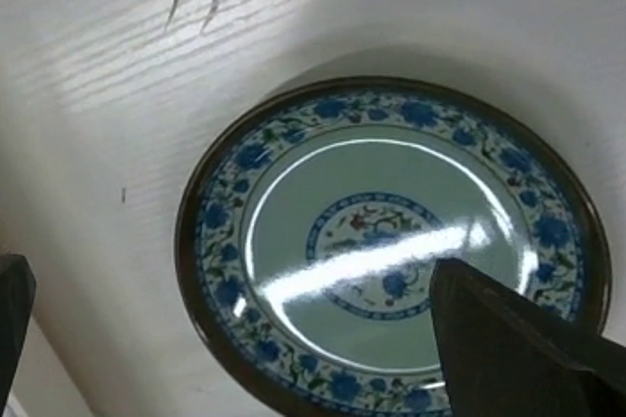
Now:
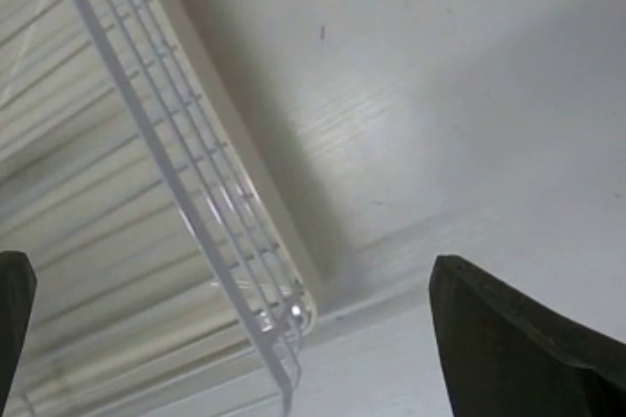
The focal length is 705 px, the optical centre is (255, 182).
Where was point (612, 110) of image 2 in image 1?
hidden
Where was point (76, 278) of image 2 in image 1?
out of view
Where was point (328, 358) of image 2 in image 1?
out of view
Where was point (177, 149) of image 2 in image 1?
out of view
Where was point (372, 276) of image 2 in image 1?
out of view
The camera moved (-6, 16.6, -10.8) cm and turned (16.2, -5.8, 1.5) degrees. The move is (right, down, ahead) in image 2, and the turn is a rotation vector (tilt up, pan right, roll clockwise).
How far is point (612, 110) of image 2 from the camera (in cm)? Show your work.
In image 1: hidden, so can't triangulate
Depth by eye ~ 33.7 cm
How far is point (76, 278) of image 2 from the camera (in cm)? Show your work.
In image 1: out of view, so can't triangulate
Depth by eye ~ 44.1 cm
